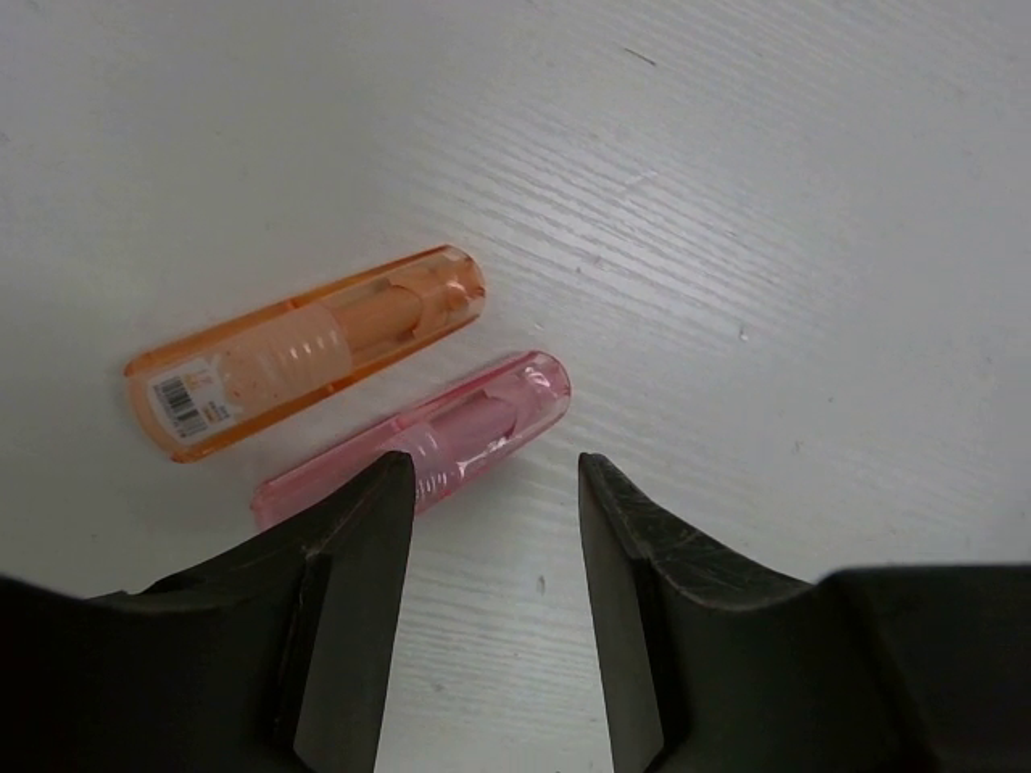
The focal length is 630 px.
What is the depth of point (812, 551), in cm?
20.5
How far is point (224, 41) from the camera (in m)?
0.146
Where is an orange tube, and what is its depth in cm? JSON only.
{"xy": [213, 387], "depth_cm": 14.2}
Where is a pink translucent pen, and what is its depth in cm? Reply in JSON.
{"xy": [456, 434], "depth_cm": 16.0}
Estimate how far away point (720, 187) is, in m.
0.182
